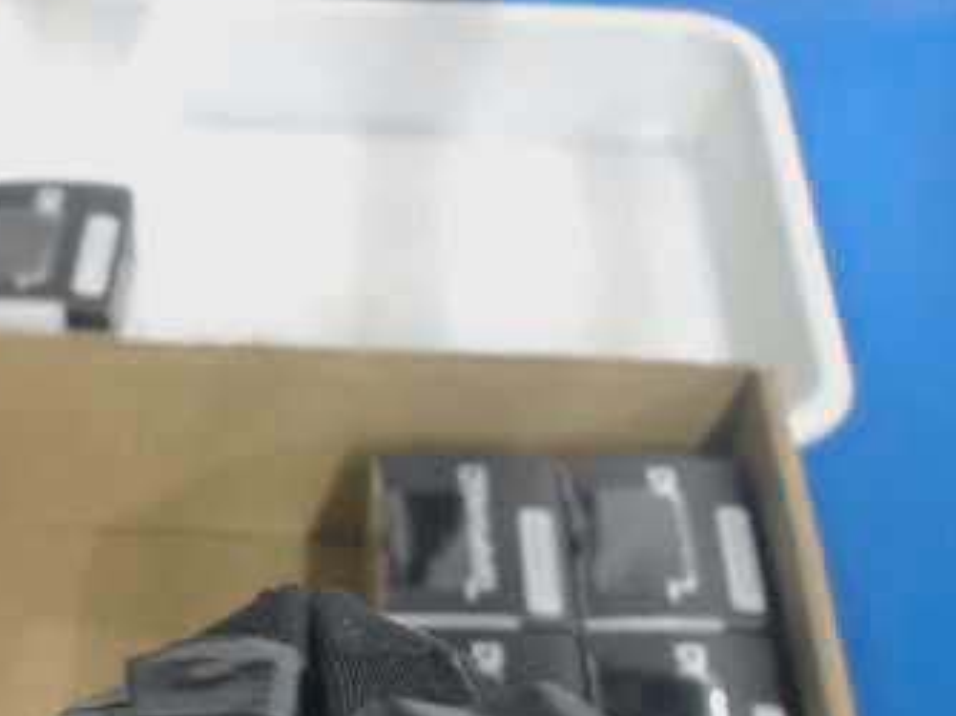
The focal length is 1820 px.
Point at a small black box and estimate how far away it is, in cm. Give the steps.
Position in the image: (662, 525)
Edge pixels: (576, 545), (756, 539)
Span in the image = sqrt((756 - 576)^2 + (545 - 539)^2) = 180 px
Actual span ≈ 4.6 cm
Depth = focal length * actual span / span in the image = 1820 * 4.6 / 180 = 46.5 cm
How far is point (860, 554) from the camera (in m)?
0.509
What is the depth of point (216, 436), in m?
0.479
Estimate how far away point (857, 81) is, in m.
0.682
